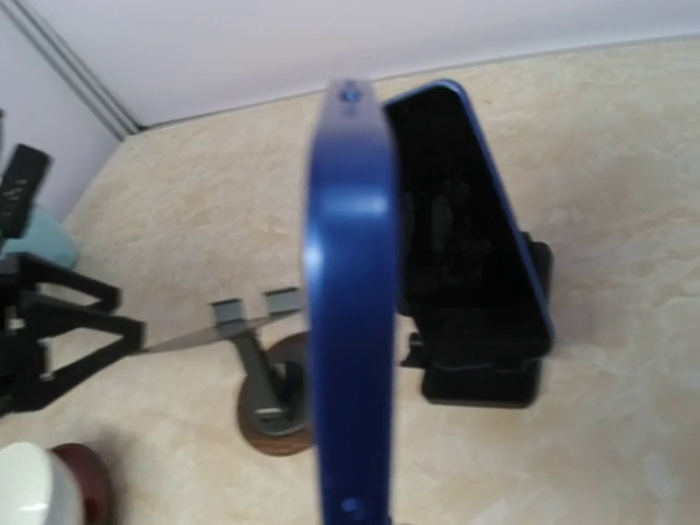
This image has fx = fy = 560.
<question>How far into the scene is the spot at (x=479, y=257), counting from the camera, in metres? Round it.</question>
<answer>roughly 0.26 m</answer>
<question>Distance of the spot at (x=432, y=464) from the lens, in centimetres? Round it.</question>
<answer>roughly 31 cm</answer>
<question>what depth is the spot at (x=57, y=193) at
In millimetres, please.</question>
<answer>roughly 819 mm</answer>
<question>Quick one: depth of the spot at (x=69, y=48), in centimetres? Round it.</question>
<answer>roughly 80 cm</answer>
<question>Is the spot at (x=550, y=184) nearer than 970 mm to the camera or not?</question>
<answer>yes</answer>
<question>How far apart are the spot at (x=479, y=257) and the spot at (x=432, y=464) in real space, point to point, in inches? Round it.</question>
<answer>roughly 5 in</answer>
